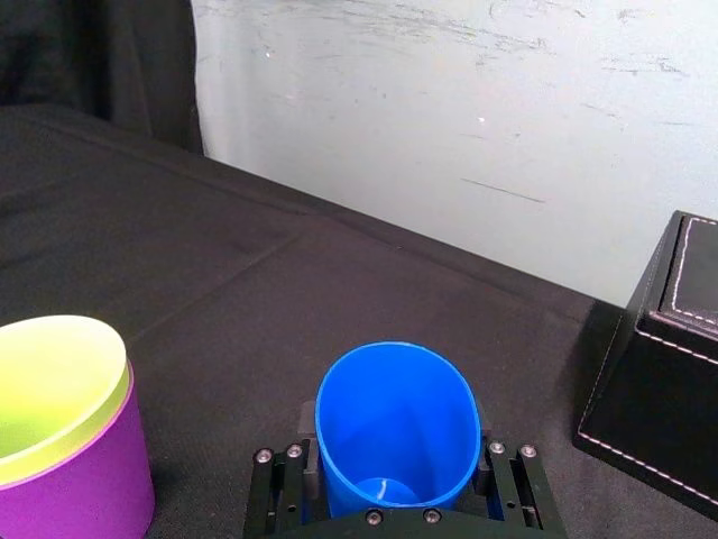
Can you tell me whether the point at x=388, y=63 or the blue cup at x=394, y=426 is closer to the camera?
blue cup at x=394, y=426
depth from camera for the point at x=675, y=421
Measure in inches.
7.8
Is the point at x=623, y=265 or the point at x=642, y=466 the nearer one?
point at x=642, y=466
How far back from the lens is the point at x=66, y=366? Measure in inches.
6.7
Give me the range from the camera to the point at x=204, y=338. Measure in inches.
11.5
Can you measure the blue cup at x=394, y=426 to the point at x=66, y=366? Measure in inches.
5.3
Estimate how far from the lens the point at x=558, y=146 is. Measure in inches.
21.6
